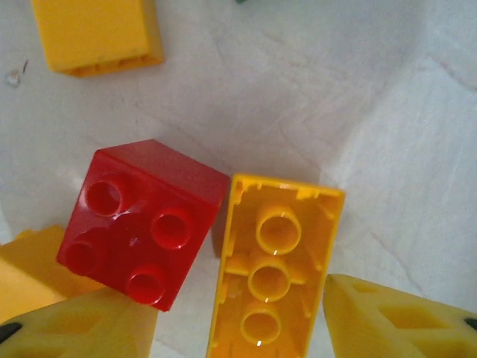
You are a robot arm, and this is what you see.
- which is deeper the yellow lego located at <282, 221> or the red lego located at <147, 204>
- The yellow lego
- How wide should I open the fingers to get around the red lego located at <147, 204>?
- About 0.030 m
- wondering how long the red lego located at <147, 204> is
- About 0.045 m
- What is the true 3D distance from the yellow lego located at <282, 221> to the red lego located at <147, 204>?
- About 0.043 m
